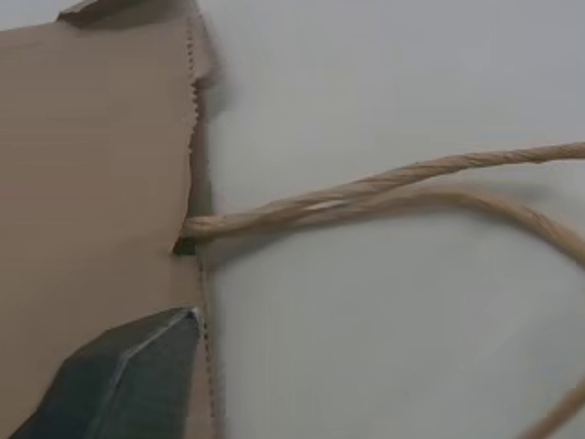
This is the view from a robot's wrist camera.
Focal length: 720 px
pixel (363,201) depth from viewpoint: 5.8 inches.
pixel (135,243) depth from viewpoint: 6.0 inches.
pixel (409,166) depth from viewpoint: 5.7 inches.
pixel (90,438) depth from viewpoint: 2.5 inches.
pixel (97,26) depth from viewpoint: 8.3 inches.
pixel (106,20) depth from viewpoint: 8.3 inches.
